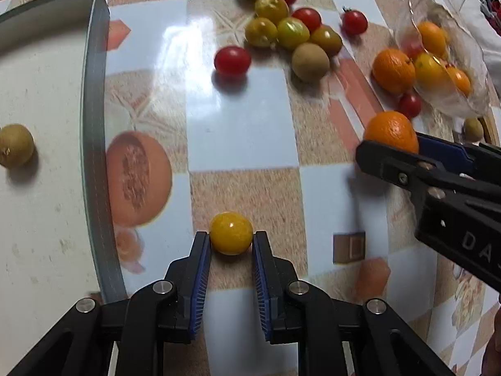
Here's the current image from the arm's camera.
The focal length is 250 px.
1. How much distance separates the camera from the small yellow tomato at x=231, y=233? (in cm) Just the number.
11.5
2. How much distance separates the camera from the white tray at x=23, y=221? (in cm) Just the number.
11.5
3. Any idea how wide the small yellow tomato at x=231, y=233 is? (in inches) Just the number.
0.8
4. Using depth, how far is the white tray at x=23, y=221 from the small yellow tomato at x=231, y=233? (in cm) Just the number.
12.8
